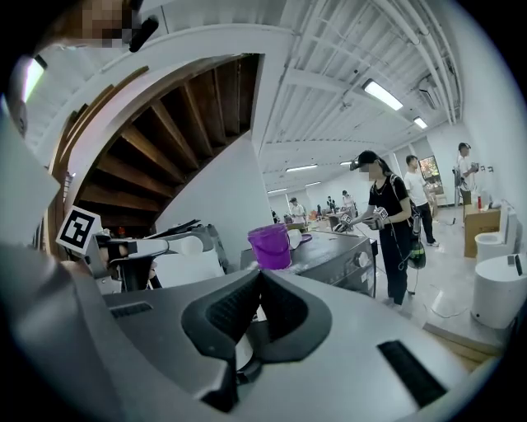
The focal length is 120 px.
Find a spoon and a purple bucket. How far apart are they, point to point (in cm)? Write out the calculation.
Spoon: at (184, 246), depth ≈ 22.4 cm
Purple bucket: at (268, 246), depth ≈ 43.9 cm
Offset in the image plane ≈ 18.9 cm
Depth offset = 43.9 - 22.4 = 21.5 cm
Distance = √(offset in the image plane² + depth offset²) = √(18.9² + 21.5²) = 28.6 cm
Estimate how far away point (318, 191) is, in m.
4.830
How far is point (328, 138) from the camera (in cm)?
282.9
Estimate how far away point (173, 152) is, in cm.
107.9
